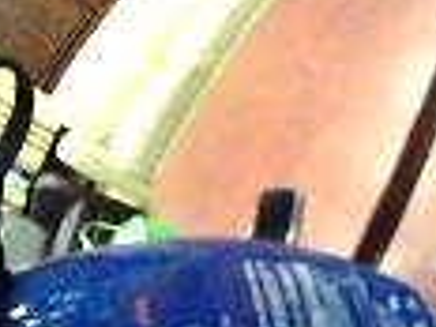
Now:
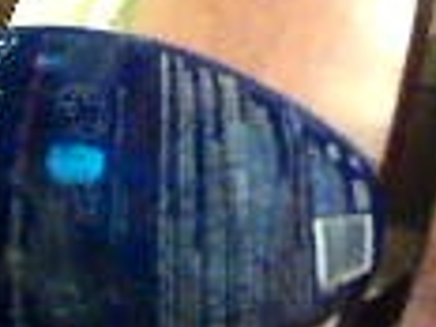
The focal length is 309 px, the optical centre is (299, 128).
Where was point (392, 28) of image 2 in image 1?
[411, 108]
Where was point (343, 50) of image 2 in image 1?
[383, 116]
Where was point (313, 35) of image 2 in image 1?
[367, 105]
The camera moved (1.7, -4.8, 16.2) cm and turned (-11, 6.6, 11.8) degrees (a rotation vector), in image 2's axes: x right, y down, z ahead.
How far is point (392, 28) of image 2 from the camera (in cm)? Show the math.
In image 1: (411, 108)
Lens distortion: too large to triangulate
Estimated depth ≈ 18.9 cm
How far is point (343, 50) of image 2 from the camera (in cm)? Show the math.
In image 1: (383, 116)
Lens distortion: small
Without the rotation = (383, 116) rotated by (11, -6.6, -11.8) degrees = (338, 43)
Shift in y = 43 − 50 = -7 px, too small to triangulate
Estimated depth ≈ 20.7 cm
